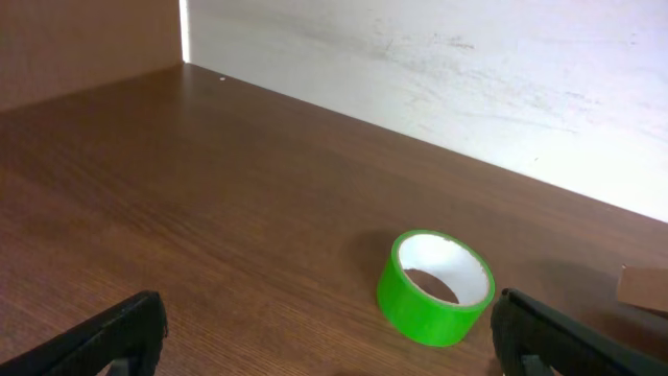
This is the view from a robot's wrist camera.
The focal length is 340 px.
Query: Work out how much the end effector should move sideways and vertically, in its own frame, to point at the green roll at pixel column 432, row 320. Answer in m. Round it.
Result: Move 0.08 m to the right and 0.13 m down.
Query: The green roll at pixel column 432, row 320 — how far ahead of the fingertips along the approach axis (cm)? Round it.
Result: Something like 12 cm.
